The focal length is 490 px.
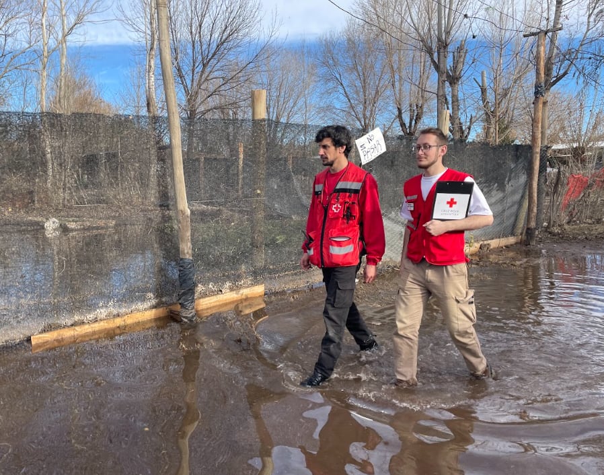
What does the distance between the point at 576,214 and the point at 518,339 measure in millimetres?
9276

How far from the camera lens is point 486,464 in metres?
2.72

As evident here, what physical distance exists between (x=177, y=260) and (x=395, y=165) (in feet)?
13.5

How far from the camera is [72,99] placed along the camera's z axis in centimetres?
2502

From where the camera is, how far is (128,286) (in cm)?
515

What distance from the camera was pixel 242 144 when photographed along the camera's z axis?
5.90m

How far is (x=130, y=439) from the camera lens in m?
3.02

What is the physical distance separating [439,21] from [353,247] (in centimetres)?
1176

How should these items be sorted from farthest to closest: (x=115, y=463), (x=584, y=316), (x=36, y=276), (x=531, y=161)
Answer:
(x=531, y=161)
(x=584, y=316)
(x=36, y=276)
(x=115, y=463)

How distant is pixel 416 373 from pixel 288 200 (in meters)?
3.26

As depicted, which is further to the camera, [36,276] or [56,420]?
[36,276]

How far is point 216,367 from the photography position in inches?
165

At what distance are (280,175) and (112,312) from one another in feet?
8.84

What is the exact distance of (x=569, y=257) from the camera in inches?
369

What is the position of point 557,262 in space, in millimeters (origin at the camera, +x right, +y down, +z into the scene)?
(4733, 454, 8969)

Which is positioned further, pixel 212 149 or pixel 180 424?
pixel 212 149

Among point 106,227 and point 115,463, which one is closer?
point 115,463

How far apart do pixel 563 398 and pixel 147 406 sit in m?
3.01

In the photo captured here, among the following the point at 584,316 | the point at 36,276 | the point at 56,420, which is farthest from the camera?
the point at 584,316

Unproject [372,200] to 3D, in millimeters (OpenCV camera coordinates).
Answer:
(536, -285, 3697)

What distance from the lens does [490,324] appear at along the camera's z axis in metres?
5.33

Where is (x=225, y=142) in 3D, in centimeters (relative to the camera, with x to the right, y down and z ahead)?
(-90, -112, 573)

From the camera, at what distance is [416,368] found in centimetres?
389
